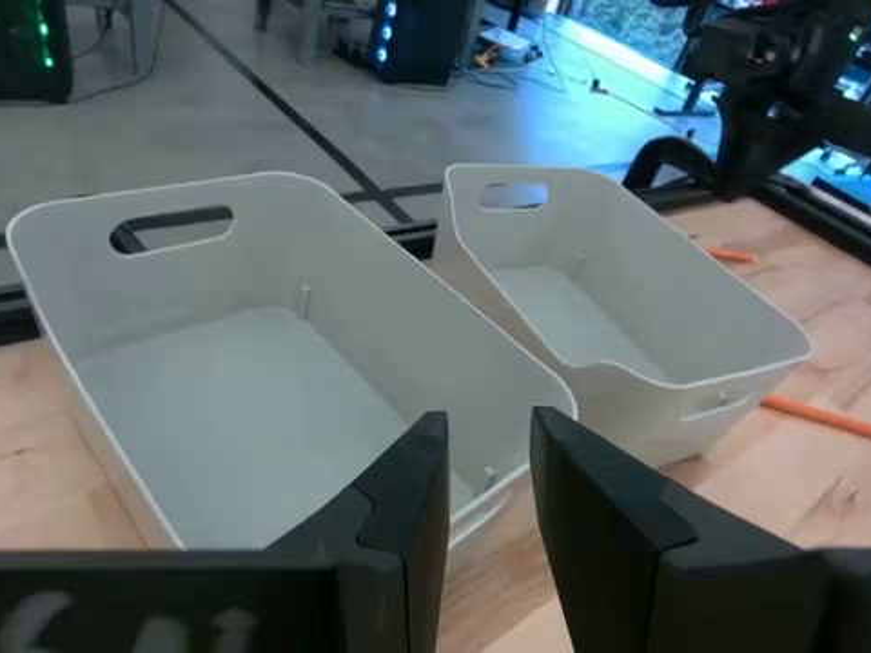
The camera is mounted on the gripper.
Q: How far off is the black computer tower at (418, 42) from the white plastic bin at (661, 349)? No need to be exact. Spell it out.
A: Three thousand one hundred forty-five millimetres.
